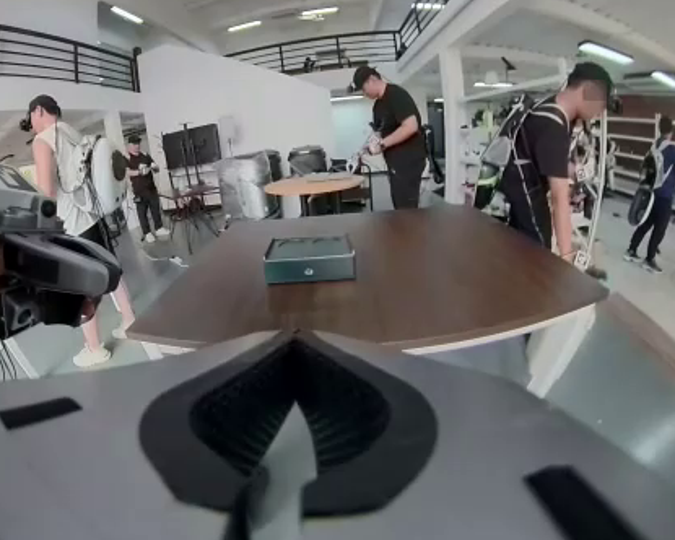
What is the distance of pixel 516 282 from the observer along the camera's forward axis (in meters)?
0.600

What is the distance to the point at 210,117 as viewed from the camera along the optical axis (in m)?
3.425

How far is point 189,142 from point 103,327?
3485 millimetres

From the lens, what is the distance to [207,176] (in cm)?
376.5

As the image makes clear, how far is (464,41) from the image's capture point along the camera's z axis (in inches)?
88.37

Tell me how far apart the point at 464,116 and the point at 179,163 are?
483.4cm

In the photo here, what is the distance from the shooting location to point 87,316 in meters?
0.172

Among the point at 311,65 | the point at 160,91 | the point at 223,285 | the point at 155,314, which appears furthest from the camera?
the point at 311,65

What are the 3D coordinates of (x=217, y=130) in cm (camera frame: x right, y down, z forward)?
(-206.1, -237.5, 344.9)

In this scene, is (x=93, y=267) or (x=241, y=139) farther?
(x=241, y=139)

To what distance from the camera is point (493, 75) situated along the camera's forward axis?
7.967 ft

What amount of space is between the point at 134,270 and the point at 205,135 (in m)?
2.656

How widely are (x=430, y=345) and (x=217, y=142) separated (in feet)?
14.542

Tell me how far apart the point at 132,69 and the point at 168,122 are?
1.577 m

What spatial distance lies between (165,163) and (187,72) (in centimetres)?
184.7

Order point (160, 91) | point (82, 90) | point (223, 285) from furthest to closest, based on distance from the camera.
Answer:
point (160, 91) → point (82, 90) → point (223, 285)

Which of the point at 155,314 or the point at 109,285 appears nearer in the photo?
the point at 109,285

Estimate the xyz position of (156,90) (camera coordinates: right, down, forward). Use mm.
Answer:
(-3416, -3345, 3070)

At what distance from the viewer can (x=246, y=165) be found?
8.765 ft

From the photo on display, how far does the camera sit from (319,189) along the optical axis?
1.893 meters

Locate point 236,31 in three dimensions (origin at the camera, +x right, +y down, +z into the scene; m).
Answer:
(-2.295, -5.754, 3.869)

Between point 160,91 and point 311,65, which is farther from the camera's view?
point 311,65

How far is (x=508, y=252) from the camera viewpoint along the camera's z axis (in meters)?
0.729
